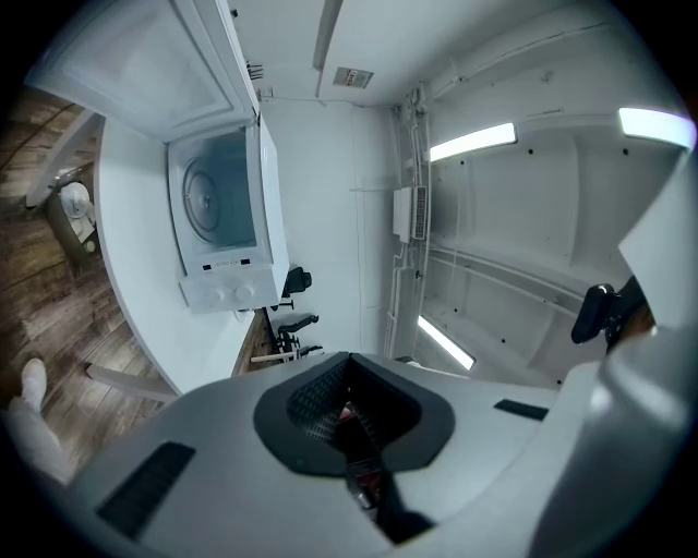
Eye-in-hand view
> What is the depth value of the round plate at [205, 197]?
0.35 m
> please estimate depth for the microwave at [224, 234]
0.46 m
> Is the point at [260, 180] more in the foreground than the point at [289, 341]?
yes
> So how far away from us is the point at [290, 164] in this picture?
2.48 m
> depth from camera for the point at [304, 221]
2.85 m
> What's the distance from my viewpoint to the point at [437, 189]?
2.62 m
